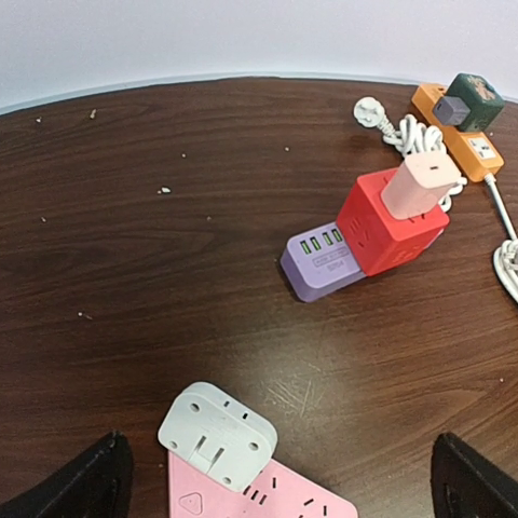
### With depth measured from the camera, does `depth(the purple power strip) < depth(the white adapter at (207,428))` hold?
no

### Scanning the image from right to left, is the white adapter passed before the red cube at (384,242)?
no

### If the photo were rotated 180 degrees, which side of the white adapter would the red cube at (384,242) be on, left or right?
left

